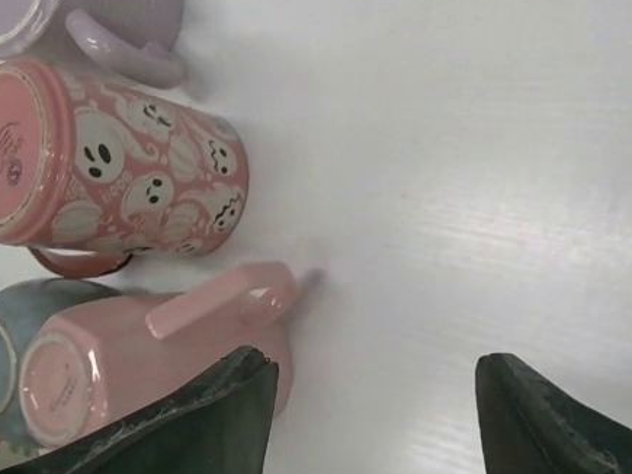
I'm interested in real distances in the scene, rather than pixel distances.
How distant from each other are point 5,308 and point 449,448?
0.244 meters

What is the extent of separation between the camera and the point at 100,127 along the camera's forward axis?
29.2cm

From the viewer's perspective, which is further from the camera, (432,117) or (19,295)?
(19,295)

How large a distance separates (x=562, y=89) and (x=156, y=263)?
0.263 meters

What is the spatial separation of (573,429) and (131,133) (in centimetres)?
26.2

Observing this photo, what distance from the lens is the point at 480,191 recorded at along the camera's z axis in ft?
0.936

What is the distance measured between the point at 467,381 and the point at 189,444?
0.710 feet

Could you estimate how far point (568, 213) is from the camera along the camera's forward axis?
0.854 ft

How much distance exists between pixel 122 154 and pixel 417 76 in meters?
0.144

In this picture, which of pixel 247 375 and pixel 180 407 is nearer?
pixel 180 407

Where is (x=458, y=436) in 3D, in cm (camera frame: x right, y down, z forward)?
(6.6, 9.3, 28.1)

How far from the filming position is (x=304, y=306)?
1.111ft

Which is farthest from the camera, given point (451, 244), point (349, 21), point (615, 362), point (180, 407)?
point (349, 21)

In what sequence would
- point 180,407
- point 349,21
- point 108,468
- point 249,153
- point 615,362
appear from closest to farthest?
point 108,468 → point 180,407 → point 615,362 → point 349,21 → point 249,153

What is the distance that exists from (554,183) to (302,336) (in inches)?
6.00

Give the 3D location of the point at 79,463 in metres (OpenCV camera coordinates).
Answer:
(-0.028, 0.027, 0.077)

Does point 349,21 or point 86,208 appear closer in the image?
point 86,208

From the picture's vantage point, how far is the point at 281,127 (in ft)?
1.173

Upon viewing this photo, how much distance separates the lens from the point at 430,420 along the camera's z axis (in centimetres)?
29.0

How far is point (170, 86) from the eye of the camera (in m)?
0.382

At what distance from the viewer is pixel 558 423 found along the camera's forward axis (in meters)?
0.088

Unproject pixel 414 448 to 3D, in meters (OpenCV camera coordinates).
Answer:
(0.048, 0.102, 0.294)

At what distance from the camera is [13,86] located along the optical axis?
29.8 centimetres
